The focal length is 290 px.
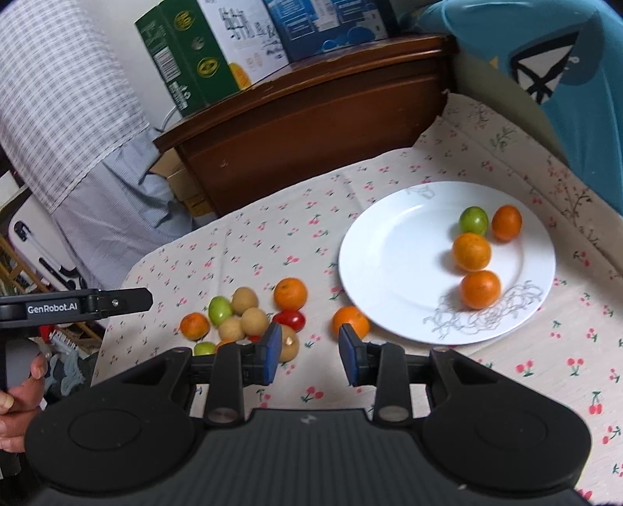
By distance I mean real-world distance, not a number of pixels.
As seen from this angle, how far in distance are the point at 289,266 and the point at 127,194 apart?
51.5 centimetres

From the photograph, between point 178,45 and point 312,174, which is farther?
point 312,174

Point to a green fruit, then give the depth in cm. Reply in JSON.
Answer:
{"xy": [472, 220], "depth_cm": 23.1}

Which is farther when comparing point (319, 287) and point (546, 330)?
point (319, 287)

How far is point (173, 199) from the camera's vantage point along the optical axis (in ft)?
2.147

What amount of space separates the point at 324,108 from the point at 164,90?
2.072 feet

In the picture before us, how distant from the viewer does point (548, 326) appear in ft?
0.524

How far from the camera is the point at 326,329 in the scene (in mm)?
246

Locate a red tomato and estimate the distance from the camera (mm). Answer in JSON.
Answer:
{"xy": [290, 318], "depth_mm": 248}

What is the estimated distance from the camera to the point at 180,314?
33.0cm

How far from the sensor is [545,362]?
14.5 cm

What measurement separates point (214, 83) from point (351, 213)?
273 mm

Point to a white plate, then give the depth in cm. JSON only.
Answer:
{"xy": [389, 253], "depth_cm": 27.3}

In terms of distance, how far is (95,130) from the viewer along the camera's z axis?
1.579 feet

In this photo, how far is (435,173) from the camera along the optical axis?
34.5 centimetres

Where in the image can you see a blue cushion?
(564,78)

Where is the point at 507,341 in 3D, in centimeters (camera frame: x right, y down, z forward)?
(14.6, 5.8, 17.0)

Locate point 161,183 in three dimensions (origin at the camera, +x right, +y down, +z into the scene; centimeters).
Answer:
(-35.3, -18.7, 62.0)

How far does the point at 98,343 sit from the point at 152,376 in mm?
1041

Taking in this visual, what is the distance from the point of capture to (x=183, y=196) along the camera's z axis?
0.648 meters

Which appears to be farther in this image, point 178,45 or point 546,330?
point 178,45
